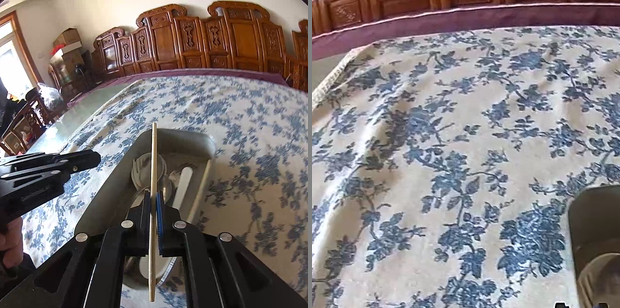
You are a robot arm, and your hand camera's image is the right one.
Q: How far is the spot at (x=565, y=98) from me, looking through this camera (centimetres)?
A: 39.0
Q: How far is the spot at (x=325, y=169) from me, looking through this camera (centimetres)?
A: 36.6
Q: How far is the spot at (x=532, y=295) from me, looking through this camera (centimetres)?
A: 21.5
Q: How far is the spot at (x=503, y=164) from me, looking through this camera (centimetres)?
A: 32.1
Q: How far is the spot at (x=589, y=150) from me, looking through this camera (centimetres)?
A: 31.8
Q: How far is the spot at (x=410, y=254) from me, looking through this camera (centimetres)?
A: 26.1
